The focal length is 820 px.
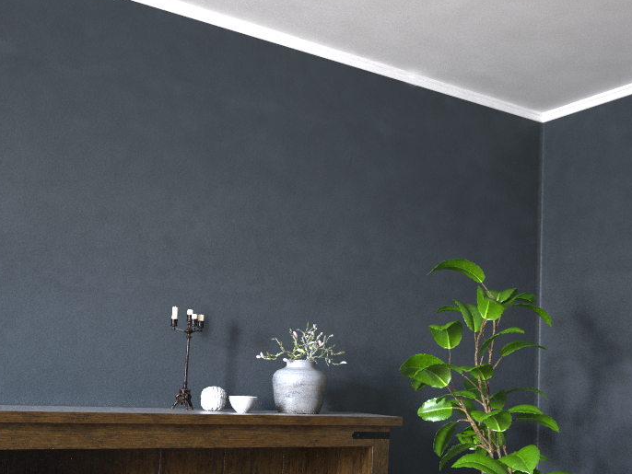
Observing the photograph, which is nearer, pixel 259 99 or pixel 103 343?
pixel 103 343

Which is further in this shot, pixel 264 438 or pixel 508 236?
pixel 508 236

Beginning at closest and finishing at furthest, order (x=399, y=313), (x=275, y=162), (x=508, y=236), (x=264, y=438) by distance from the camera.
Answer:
(x=264, y=438) < (x=275, y=162) < (x=399, y=313) < (x=508, y=236)

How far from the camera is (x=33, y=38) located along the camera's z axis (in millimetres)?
3495

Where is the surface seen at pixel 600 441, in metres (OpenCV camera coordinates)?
(1.53, 1.10, 4.25)

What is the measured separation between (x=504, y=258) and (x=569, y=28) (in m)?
1.41

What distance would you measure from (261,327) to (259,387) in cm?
28

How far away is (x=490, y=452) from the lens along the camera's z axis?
3.46 m

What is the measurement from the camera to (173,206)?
371cm

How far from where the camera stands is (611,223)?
174 inches

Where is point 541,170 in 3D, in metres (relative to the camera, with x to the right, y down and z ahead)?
(1.37, -0.40, 4.93)

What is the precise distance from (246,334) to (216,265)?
13.8 inches

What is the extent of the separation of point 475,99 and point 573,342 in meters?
1.50

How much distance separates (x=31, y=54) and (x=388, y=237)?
1.89m

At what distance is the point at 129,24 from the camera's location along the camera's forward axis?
3711mm

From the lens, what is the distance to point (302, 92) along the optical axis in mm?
4126

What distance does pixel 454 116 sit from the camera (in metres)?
4.62

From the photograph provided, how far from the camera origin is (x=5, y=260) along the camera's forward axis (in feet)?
10.9

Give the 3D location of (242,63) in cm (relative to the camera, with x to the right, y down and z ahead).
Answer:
(-35, -83, 397)

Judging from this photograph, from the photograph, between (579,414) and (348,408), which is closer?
(348,408)

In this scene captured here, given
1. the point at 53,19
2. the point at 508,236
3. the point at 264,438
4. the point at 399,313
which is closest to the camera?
the point at 264,438

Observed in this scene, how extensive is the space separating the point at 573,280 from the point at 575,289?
0.18 ft

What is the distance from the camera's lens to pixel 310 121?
4.12 meters
